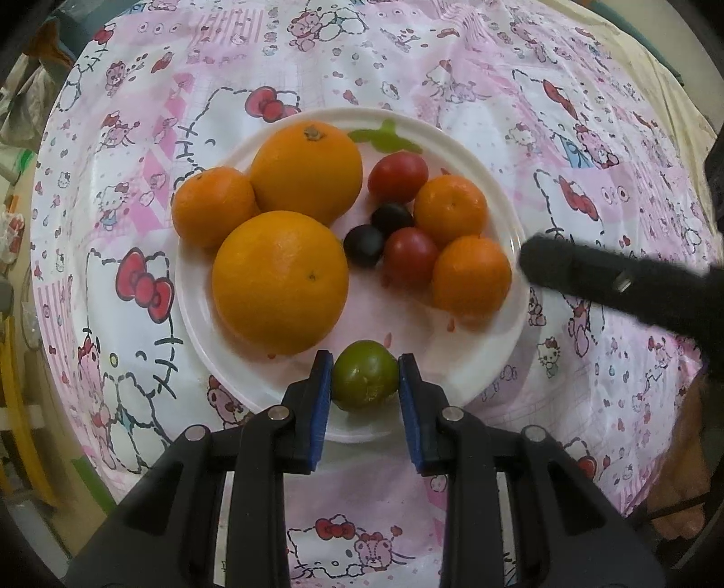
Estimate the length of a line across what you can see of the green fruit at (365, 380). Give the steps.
Real size ≈ 3.2 cm
Endpoints: (365, 339), (365, 412)
Size in the image = 412 − 339 = 73 px
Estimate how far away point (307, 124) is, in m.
0.12
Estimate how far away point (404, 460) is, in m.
0.14
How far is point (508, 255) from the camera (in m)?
0.15
